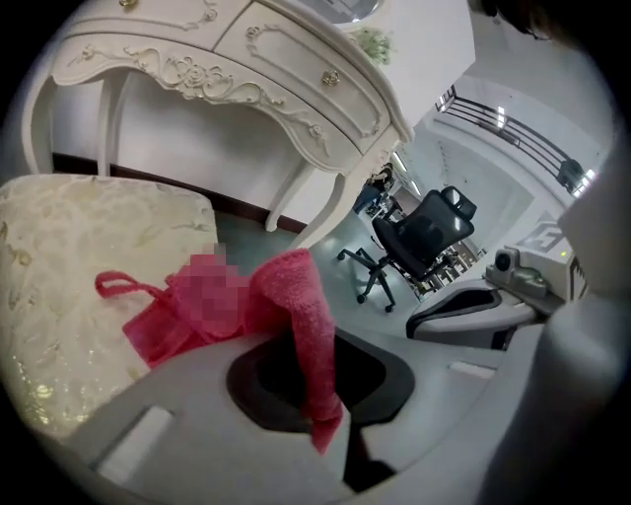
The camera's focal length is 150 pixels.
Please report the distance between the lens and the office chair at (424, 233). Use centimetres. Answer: I'd estimate 113.1cm.
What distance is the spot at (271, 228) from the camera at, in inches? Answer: 35.2in from the camera.
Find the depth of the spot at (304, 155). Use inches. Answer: Looks like 11.4in.
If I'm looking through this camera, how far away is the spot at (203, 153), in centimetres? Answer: The spot at (203, 153) sits about 51.7cm away.
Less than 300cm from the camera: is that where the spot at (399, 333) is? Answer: Yes
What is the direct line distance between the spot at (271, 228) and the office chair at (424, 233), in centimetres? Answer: 125.7cm
